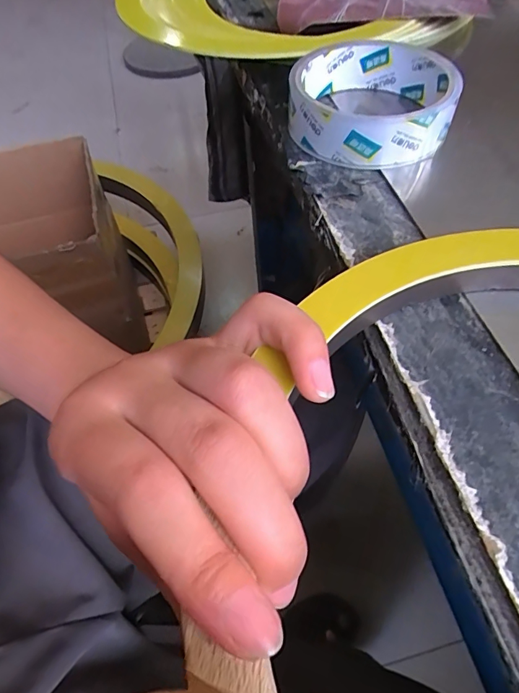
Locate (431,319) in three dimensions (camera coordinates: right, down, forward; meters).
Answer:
(0.069, -0.011, 0.174)

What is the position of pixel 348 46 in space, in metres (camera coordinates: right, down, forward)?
(0.052, -0.177, 0.256)

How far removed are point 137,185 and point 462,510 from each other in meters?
1.075

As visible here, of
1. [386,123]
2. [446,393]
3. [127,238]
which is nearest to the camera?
[446,393]

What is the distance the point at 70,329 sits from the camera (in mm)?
257

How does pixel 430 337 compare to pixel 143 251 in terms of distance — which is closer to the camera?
pixel 430 337

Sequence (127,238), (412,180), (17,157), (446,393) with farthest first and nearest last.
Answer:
(127,238) → (17,157) → (412,180) → (446,393)

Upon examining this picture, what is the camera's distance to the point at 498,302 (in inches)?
7.13

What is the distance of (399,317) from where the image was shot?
0.175 metres

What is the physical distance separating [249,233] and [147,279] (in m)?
0.380

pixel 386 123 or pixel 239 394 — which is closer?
pixel 239 394

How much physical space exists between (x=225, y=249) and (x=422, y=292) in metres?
1.310

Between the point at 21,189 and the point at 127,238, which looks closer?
the point at 21,189

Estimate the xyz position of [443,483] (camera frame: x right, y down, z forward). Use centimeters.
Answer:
(6.0, 4.5, 14.2)

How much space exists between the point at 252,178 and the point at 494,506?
1.422ft

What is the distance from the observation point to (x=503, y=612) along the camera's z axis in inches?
4.79

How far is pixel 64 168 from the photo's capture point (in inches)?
33.99

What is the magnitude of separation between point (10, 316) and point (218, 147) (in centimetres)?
48.0

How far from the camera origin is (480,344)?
16.6 cm

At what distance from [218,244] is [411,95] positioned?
1238mm

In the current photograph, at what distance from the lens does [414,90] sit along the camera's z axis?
0.258 m

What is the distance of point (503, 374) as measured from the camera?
0.157m

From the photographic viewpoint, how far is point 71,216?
912 millimetres
